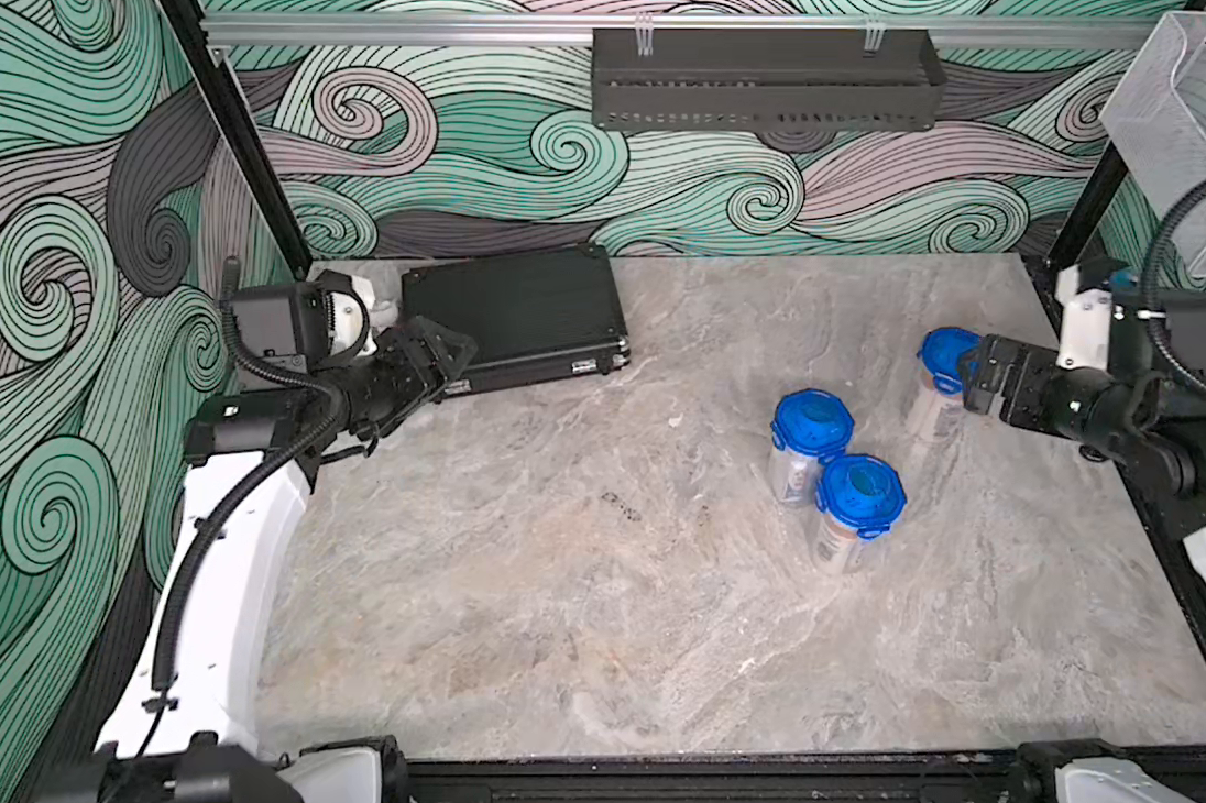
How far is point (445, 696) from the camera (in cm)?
83.2
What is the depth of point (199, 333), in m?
1.01
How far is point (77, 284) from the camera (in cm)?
79.4
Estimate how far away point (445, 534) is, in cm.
95.1
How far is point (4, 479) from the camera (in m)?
0.71
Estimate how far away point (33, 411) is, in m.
0.74
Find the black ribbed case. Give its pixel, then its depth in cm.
(544, 315), 113.4 cm
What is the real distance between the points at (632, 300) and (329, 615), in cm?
57.2
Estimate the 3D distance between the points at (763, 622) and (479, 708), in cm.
31.4
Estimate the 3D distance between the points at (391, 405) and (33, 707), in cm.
45.1
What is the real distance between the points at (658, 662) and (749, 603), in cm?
12.1
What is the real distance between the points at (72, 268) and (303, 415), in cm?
42.0
